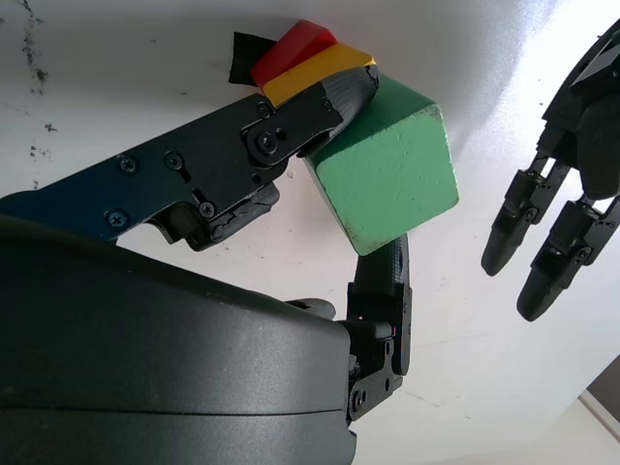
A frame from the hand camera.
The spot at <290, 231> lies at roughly 31.5cm from the camera.
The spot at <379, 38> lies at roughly 24.8cm from the camera.
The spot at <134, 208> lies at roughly 7.7cm from the camera.
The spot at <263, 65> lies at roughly 22.6cm from the camera.
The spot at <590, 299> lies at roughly 49.2cm from the camera.
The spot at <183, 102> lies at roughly 23.8cm from the camera.
